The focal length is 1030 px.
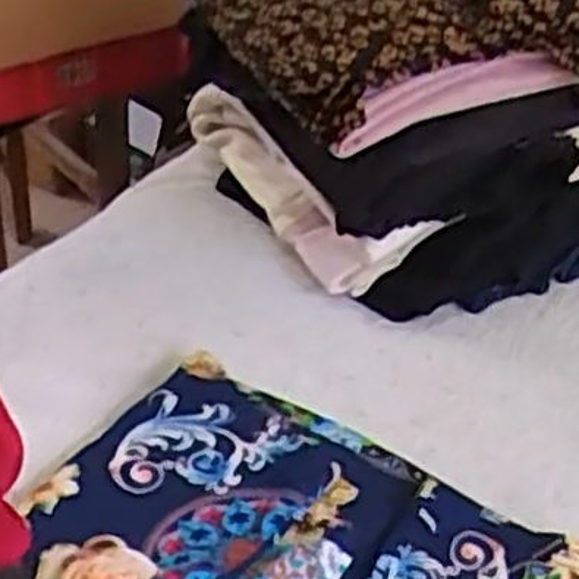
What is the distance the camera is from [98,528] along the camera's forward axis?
57.2 centimetres

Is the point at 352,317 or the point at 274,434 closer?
the point at 274,434

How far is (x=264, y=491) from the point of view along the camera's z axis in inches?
23.75

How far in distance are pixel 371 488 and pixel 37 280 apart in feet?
0.916

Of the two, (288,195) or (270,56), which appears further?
(288,195)

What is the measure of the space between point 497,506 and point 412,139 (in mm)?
239

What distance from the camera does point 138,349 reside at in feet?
2.243

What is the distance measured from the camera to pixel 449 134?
685 millimetres

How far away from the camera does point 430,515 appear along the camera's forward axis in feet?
1.944

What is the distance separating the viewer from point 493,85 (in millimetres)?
675

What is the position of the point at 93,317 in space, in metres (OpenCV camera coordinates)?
(-0.134, 0.019, 0.702)

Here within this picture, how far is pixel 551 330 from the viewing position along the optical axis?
0.746 metres

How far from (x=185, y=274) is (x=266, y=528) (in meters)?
0.229

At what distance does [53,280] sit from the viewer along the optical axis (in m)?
0.721

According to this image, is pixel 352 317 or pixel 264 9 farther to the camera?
pixel 352 317

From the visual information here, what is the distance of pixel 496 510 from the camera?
2.011 feet

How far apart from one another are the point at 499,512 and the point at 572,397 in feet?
0.386

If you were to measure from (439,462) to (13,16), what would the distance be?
590 millimetres

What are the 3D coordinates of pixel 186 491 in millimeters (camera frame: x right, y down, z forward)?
(-61, 120, 606)

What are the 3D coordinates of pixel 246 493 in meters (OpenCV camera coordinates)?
(-0.025, 0.121, 0.604)

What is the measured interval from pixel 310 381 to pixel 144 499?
0.455 ft
